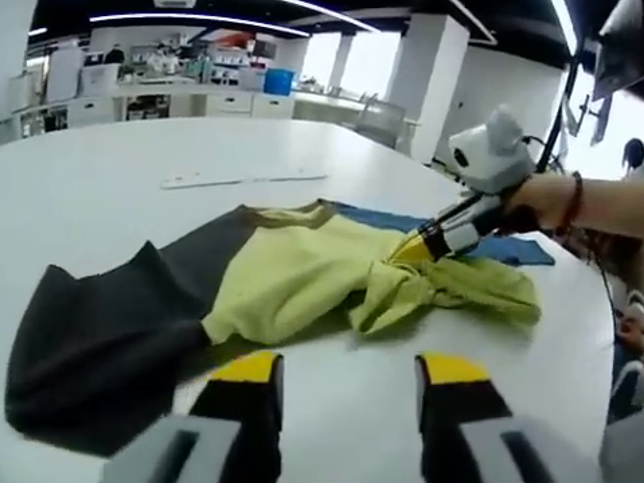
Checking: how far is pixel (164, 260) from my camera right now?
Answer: 24.3 cm
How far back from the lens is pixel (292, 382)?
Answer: 17.3 cm
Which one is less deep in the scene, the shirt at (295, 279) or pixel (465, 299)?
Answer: The shirt at (295, 279)
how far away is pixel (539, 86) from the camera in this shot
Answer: 298.3 cm
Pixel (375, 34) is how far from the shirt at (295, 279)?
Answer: 595.2 cm
